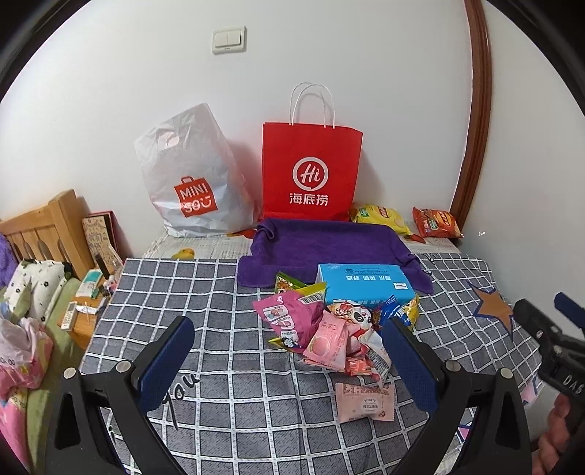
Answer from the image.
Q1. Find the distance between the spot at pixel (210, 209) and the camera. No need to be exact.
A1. 19 inches.

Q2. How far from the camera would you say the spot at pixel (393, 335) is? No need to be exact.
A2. 4 inches.

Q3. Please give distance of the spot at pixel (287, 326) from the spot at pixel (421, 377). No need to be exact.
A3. 8 inches.

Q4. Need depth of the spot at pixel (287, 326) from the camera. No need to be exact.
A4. 11 inches.

